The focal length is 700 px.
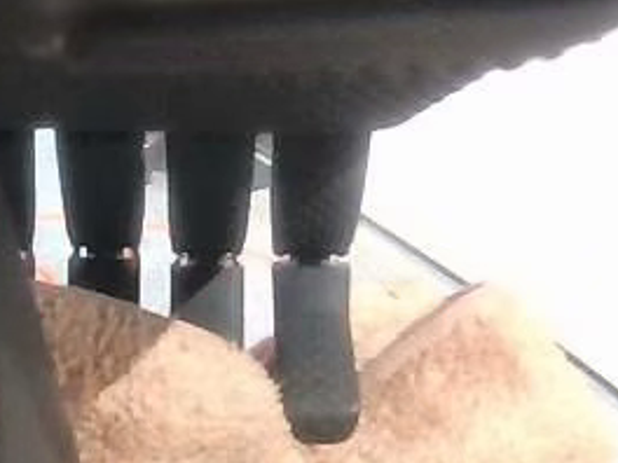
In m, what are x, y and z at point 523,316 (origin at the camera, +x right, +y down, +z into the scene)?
(0.035, 0.015, 0.129)

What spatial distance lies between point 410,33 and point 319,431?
0.191 feet

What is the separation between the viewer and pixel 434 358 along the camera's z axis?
12.0 centimetres

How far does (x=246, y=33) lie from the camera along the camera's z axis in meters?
0.056

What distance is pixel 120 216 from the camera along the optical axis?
4.70 inches

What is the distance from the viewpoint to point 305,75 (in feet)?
0.244

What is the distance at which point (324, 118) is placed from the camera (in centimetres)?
8.6

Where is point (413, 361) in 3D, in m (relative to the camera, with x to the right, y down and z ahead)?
(0.016, 0.021, 0.119)

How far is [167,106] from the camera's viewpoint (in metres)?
0.072

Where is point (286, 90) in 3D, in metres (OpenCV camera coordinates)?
(-0.003, -0.015, 0.077)

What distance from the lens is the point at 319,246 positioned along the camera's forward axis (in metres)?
0.119

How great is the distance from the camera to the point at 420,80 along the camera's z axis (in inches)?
2.89

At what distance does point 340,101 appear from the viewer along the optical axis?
0.082 meters

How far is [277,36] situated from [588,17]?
2.4cm
